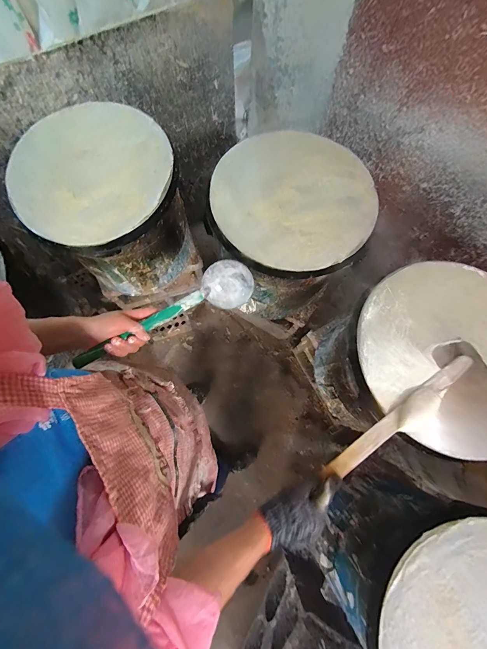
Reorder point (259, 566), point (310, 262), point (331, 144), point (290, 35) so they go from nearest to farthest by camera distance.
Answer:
1. point (310, 262)
2. point (331, 144)
3. point (290, 35)
4. point (259, 566)

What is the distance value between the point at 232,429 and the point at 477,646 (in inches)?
36.94

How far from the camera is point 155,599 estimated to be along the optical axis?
0.789ft

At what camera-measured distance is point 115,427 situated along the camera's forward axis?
0.31 m

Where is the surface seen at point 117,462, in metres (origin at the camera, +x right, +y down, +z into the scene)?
(-0.118, 0.129, 0.285)

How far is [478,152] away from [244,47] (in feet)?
3.37

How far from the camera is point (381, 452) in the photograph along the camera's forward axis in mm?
1464

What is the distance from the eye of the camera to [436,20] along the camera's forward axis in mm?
628

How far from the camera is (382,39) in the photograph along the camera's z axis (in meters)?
0.72

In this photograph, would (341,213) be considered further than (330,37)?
No

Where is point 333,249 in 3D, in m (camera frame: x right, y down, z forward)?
(0.196, -0.165, 0.665)

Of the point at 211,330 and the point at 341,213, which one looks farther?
the point at 211,330

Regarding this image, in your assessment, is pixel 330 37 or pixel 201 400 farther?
pixel 201 400

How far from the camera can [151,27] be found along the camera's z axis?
78.2 centimetres

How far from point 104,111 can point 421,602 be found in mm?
1203

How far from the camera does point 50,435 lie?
253mm

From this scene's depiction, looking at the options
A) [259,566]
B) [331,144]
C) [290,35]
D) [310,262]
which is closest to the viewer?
[310,262]

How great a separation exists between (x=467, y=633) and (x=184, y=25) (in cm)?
147.8

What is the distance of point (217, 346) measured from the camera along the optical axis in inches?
57.52

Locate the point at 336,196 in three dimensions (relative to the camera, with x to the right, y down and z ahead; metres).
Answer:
(0.217, -0.303, 0.705)

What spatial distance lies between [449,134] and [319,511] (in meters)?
0.93

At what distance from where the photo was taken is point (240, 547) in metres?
0.45

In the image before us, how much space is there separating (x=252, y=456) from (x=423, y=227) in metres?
1.12
